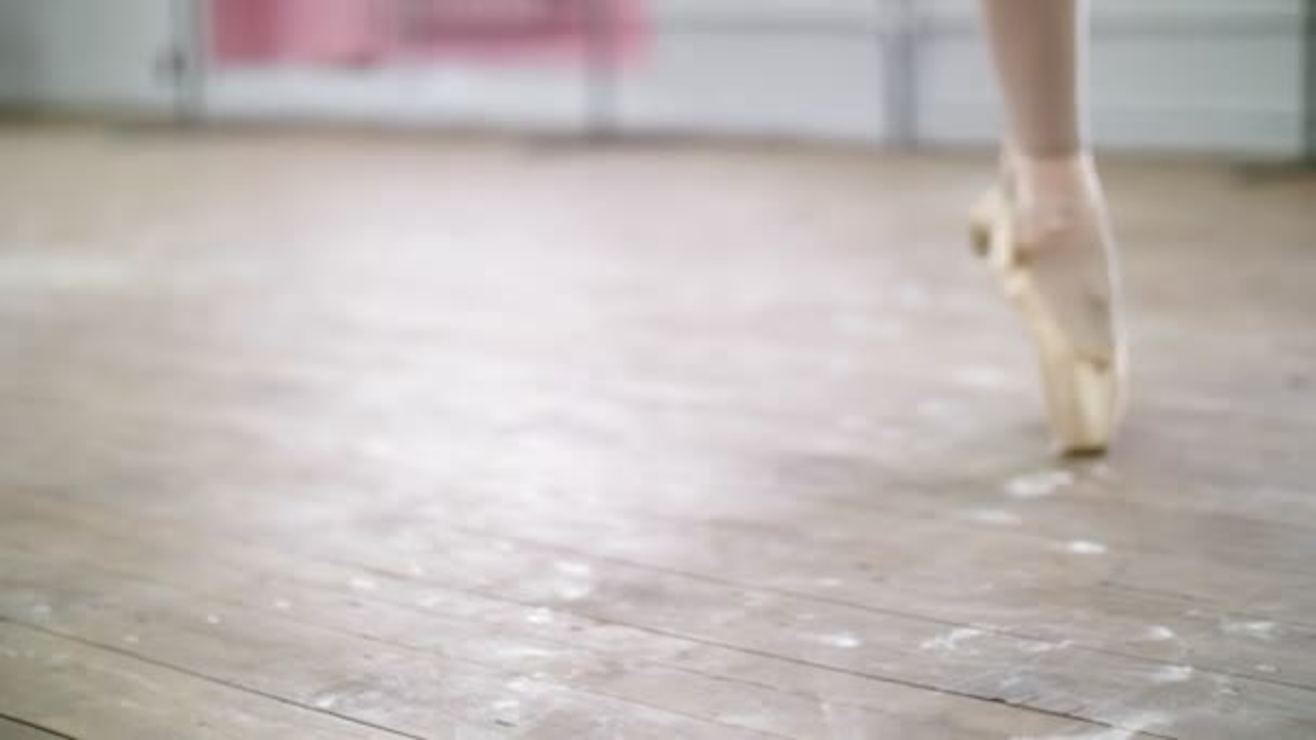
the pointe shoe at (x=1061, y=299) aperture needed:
0.08 metres.
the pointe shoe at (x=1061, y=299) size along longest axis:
0.21 metres.
